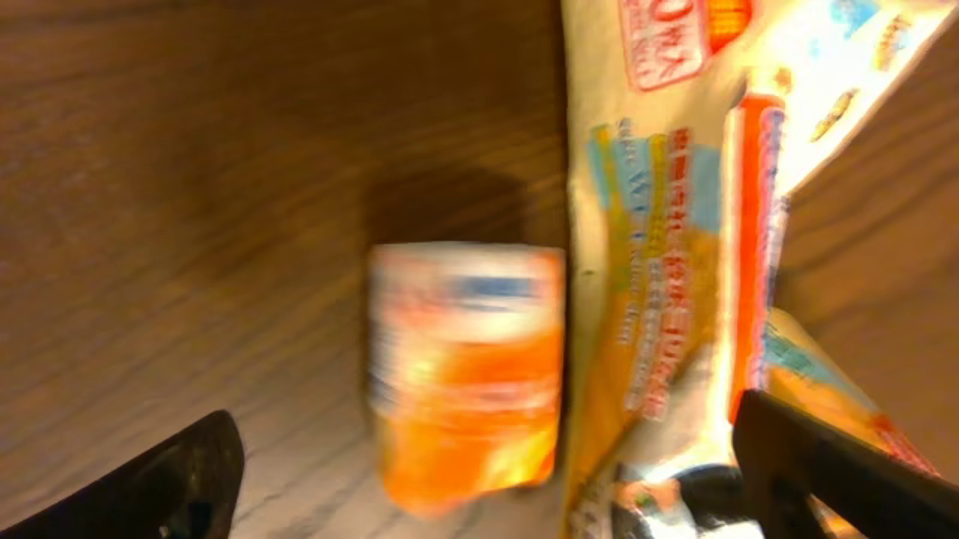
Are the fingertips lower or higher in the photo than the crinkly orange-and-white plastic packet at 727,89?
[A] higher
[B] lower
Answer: B
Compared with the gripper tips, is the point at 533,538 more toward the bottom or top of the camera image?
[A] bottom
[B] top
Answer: A
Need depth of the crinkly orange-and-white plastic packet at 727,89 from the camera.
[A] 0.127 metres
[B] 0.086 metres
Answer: A
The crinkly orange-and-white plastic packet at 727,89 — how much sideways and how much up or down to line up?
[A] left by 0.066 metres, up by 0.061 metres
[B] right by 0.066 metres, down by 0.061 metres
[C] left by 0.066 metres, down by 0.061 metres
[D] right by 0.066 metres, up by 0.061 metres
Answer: D
